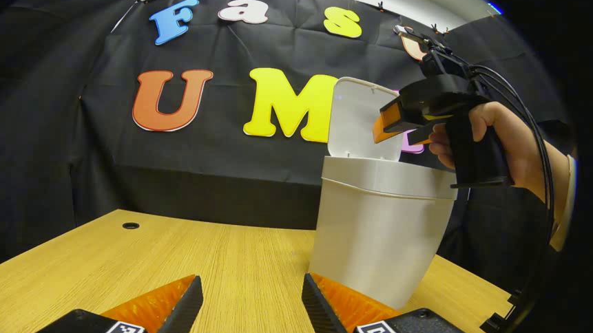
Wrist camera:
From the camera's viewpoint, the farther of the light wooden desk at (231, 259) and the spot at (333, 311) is the light wooden desk at (231, 259).
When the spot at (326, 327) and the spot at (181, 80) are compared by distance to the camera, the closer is the spot at (326, 327).
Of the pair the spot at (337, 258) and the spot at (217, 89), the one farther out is the spot at (217, 89).
